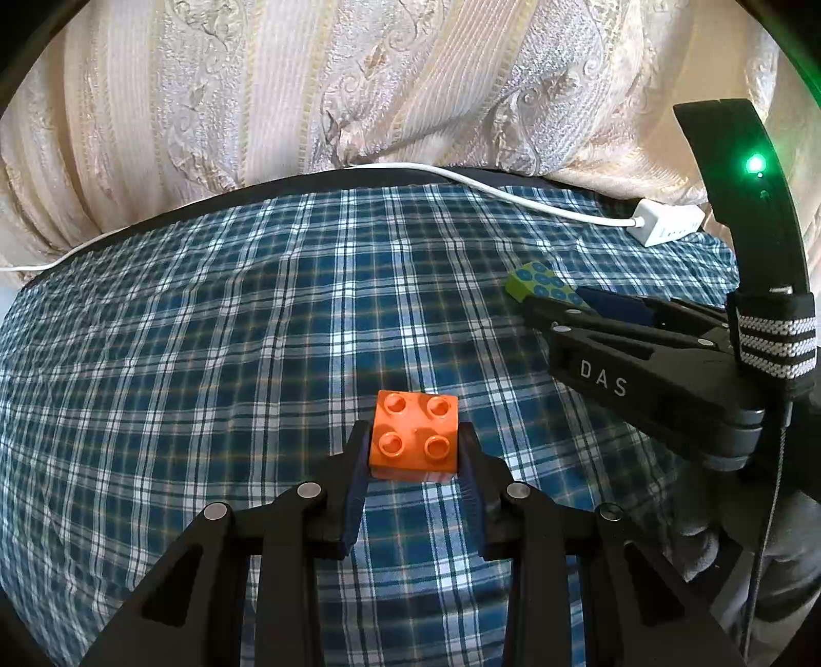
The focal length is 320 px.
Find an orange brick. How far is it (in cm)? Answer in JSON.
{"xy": [414, 427], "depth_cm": 11.2}
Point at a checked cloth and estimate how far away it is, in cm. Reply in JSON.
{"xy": [195, 362], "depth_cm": 15.2}
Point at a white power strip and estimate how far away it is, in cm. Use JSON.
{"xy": [665, 223], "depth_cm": 22.9}
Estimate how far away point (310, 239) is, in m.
0.21
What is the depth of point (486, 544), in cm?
6.5
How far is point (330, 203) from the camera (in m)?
0.25
